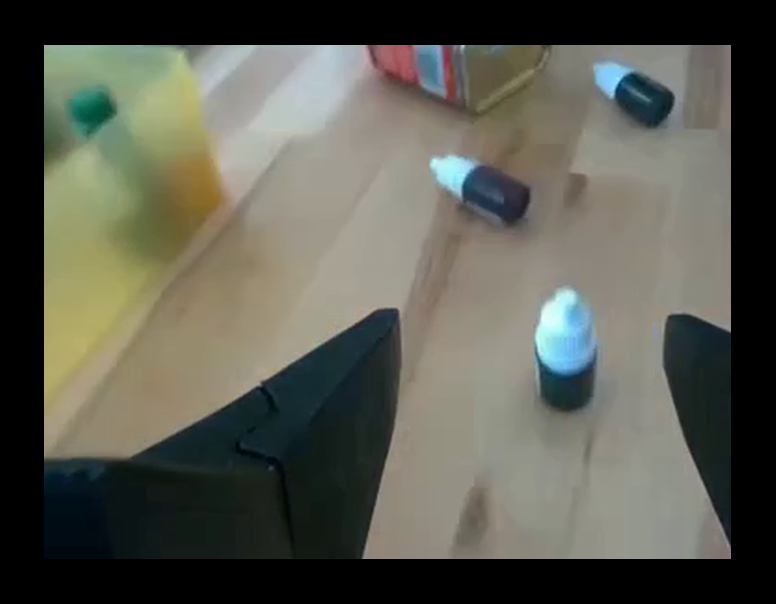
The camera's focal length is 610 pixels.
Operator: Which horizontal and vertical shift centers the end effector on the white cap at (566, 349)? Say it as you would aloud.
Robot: Right: one centimetre and down: four centimetres
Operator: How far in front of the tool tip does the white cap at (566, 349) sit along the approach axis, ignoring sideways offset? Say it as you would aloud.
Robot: Five centimetres
